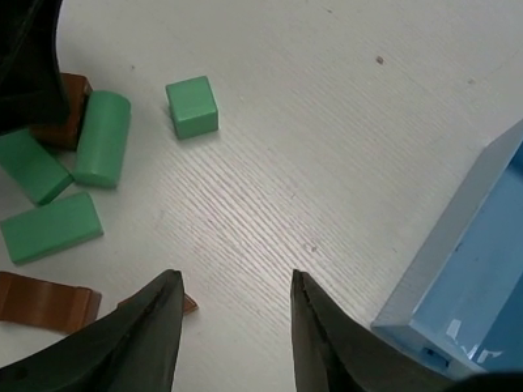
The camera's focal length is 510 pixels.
Should the gripper head left in the camera's view if it wants to get sideways closer to the green bar seen at [102, 147]?
=> yes
Drag the green block seen at [67, 222] horizontally toward the nearest side edge of the frame. Which of its sides is at the front, left or right?
=> left
